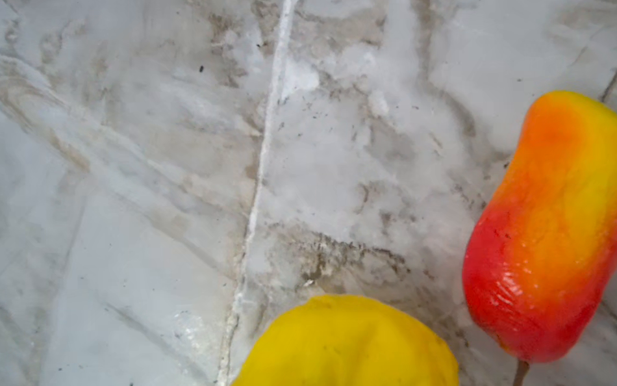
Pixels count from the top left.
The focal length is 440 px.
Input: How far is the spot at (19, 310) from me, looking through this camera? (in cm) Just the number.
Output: 21.5
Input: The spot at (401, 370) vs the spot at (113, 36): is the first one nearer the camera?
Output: Yes
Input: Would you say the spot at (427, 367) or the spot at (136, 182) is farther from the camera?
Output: spot at (136, 182)
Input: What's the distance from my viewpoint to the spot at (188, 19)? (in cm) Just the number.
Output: 22.3
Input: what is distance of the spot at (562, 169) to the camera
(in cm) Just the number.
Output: 11.7
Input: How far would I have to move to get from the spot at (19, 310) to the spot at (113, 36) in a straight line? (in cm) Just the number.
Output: 12.4
